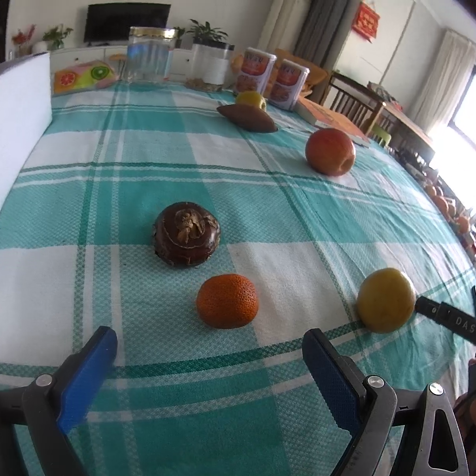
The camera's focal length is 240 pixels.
Hey, how wide's the small orange at (227, 302) in m?
=> 0.031 m.
Need the closer of the yellow-green fruit at (385, 302) and the red apple to the camera.
=> The yellow-green fruit.
How far into the scene is the brown fruit at (247, 116), counting from the camera in m?
=> 0.293 m.
The small orange at (227, 302) — depth in m?
=> 0.114 m.
